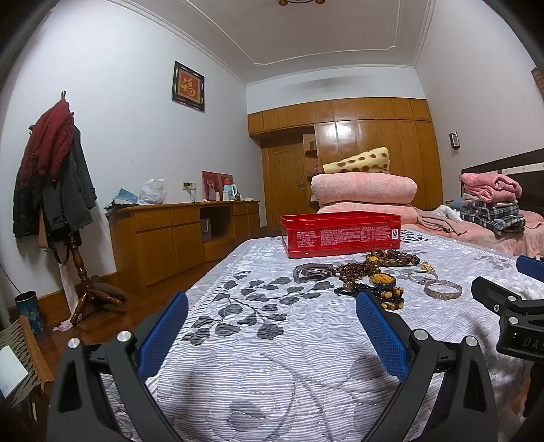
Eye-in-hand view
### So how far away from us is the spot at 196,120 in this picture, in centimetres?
Its depth is about 244.1 centimetres.

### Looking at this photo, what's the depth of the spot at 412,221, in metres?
Around 1.009 metres.

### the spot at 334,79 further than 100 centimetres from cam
yep

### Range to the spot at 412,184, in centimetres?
About 98.4 centimetres from the camera.

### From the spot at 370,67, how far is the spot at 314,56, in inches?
I'd say 44.6 inches.

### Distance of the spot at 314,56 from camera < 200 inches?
yep

